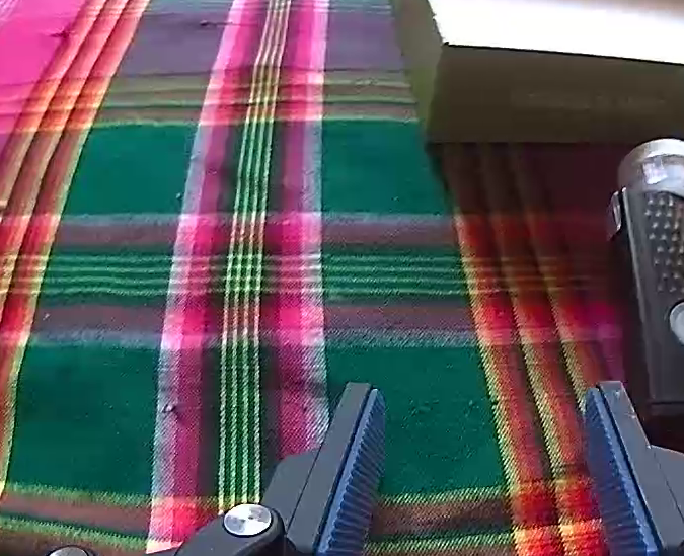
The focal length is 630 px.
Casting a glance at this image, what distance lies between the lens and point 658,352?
123 millimetres

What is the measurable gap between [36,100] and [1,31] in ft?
0.204

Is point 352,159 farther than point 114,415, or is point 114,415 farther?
point 352,159

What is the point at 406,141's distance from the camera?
0.611 ft

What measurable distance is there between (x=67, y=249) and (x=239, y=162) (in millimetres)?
56

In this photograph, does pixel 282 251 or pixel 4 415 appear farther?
pixel 282 251

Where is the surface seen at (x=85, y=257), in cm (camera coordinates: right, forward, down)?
(-7.0, 15.9, -0.5)

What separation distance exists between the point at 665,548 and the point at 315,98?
0.547 ft

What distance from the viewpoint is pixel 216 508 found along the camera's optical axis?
0.123 m

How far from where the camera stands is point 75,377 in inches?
5.48

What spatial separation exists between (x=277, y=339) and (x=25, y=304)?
6.9 cm

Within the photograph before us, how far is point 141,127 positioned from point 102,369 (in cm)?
8.3

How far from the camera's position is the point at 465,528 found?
121mm

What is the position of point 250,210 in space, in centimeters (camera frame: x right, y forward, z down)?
(-2.5, 17.0, -1.8)

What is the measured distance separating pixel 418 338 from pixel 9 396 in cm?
10.2

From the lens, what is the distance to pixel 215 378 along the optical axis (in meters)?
0.141

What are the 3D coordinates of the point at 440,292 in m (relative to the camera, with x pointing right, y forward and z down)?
(0.025, 0.155, 0.004)

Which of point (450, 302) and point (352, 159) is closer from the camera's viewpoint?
point (450, 302)

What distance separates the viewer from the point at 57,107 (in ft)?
0.635

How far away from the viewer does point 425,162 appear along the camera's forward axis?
182 millimetres

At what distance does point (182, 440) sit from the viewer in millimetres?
132

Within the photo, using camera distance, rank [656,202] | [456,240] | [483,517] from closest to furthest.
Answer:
[483,517] → [656,202] → [456,240]

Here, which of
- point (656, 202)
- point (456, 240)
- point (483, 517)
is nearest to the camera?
point (483, 517)
